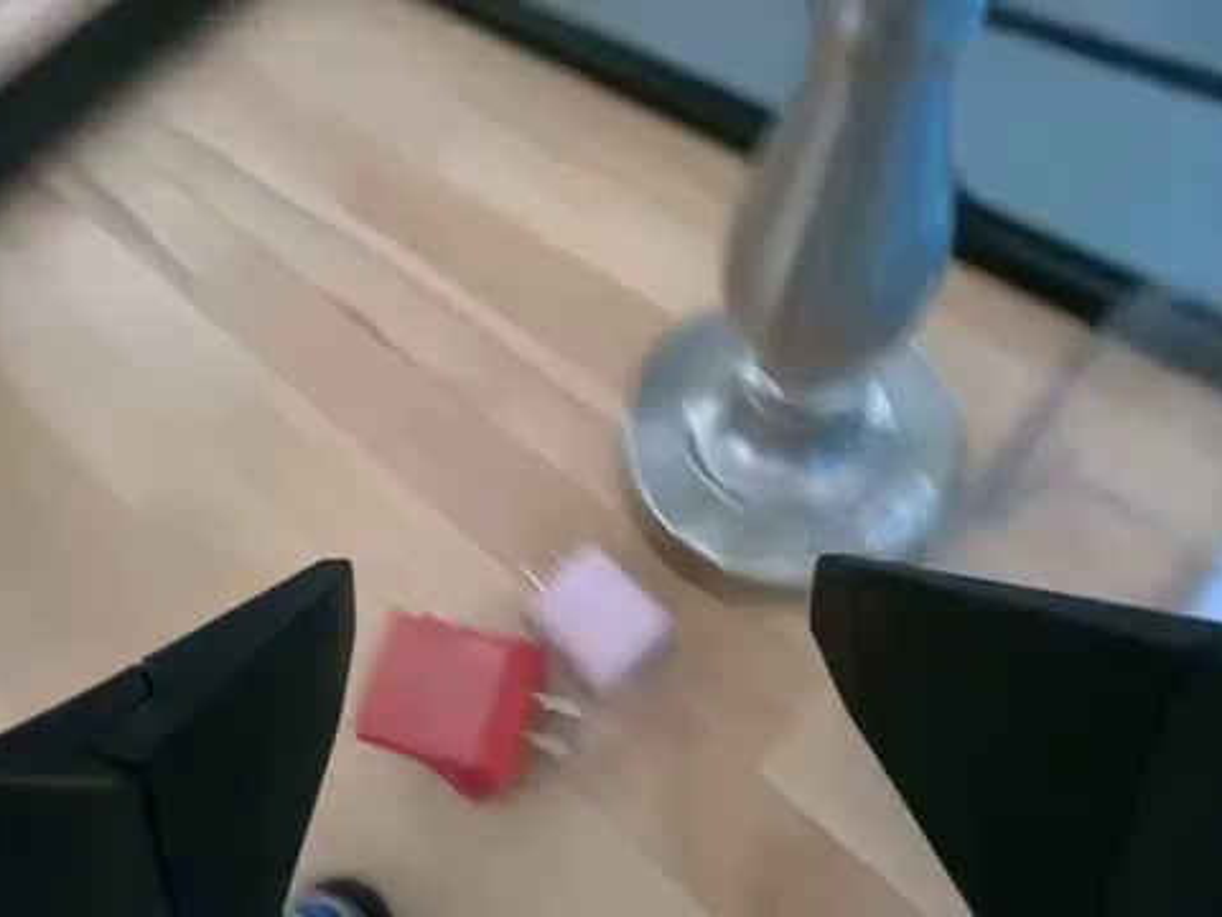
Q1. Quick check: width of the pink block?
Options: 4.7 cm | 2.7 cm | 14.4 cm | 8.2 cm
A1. 4.7 cm

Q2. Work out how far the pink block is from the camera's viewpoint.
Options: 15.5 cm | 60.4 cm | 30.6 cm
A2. 30.6 cm

